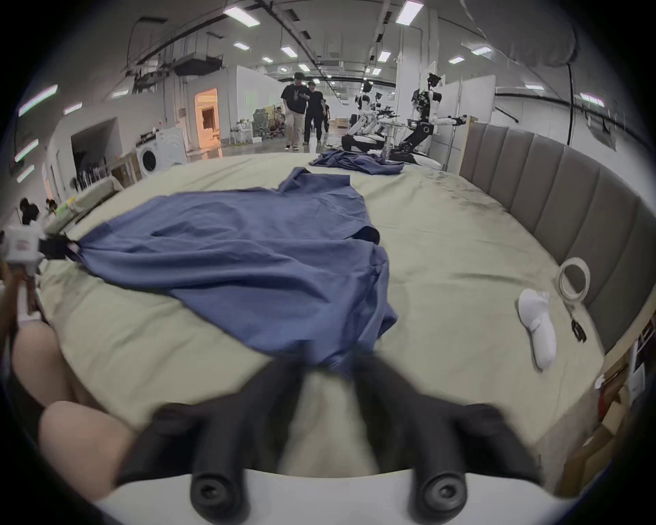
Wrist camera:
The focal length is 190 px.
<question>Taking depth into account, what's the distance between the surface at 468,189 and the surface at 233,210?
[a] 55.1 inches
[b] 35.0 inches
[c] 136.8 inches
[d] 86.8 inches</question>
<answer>b</answer>
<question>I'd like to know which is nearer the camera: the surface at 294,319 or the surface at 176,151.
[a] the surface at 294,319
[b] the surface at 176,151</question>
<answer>a</answer>
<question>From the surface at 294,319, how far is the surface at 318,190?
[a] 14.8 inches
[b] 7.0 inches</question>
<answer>a</answer>
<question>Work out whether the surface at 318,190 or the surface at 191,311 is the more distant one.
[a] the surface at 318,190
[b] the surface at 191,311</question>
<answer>a</answer>
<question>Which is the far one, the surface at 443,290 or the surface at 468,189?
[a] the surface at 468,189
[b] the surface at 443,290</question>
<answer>a</answer>
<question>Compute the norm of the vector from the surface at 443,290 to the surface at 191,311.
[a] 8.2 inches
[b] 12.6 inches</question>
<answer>b</answer>
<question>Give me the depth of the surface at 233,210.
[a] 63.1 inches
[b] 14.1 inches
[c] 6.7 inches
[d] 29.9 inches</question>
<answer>b</answer>
